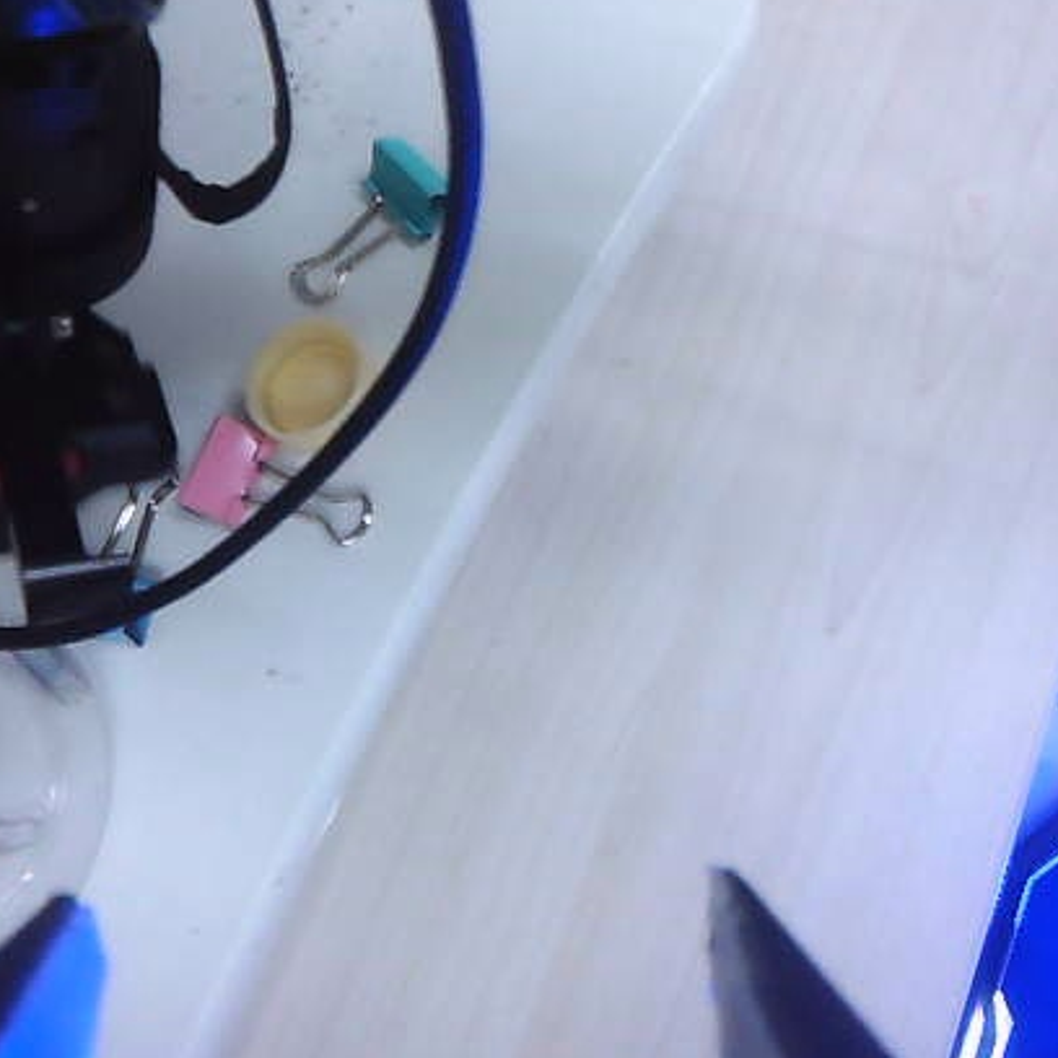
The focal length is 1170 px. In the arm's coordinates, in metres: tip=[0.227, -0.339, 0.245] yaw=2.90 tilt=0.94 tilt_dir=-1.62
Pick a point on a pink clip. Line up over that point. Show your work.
Pink clip: at (234, 455)
Where the gripper would land: (698, 953)
Error right in the picture ≈ -0.107 m
Error up in the picture ≈ 0.116 m
Picture right, in the arm's axes = (cos(yaw), sin(yaw)) = (cos(2.90), sin(2.90)) = (-0.971, 0.239)
Picture up, in the arm's axes = (-sin(yaw), cos(yaw)) = (-0.239, -0.971)
Move = error right * picture right + error up * picture up = -0.107 * (-0.971, 0.239) + 0.116 * (-0.239, -0.971) = (0.076, -0.138) m
New position = tip + move = (0.227, -0.339) + (0.076, -0.138) = (0.303, -0.477) m
Distance to move = sqrt(0.076^2 + (-0.138)^2) = 0.158 m
Lined up before the move (within 0.02 m)? 0.158 >= 0.02, so no
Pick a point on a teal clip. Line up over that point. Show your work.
Teal clip: at (405, 188)
Where the gripper would land: (698, 953)
Error right in the picture ≈ -0.063 m
Error up in the picture ≈ 0.189 m
Picture right, in the arm's axes = (cos(yaw), sin(yaw)) = (cos(2.90), sin(2.90)) = (-0.971, 0.239)
Picture up, in the arm's axes = (-sin(yaw), cos(yaw)) = (-0.239, -0.971)
Move = error right * picture right + error up * picture up = -0.063 * (-0.971, 0.239) + 0.189 * (-0.239, -0.971) = (0.016, -0.199) m
New position = tip + move = (0.227, -0.339) + (0.016, -0.199) = (0.243, -0.538) m
Distance to move = sqrt(0.016^2 + (-0.199)^2) = 0.200 m
Lined up before the move (within 0.02 m)? 0.200 >= 0.02, so no
